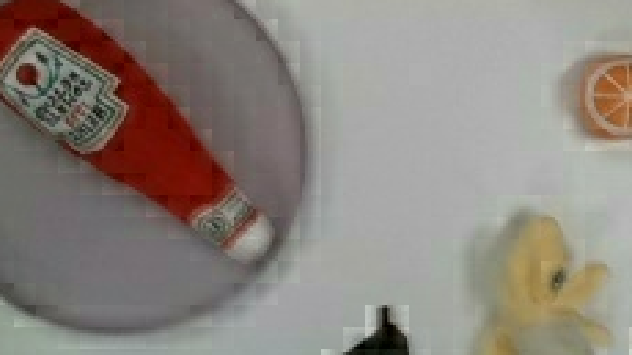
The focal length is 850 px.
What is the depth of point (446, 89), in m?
0.555
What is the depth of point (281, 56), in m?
0.550
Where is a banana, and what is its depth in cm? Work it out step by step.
Pixel: (534, 304)
Opposite edges: (488, 302), (604, 326)
Size in the image = √((604 − 488)² + (326 − 302)²) = 118 px
Real size ≈ 7.7 cm
Distance from the camera = focal length × real size ÷ size in the image = 850 × 7.7 ÷ 118 = 55.5 cm
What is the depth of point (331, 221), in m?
0.551
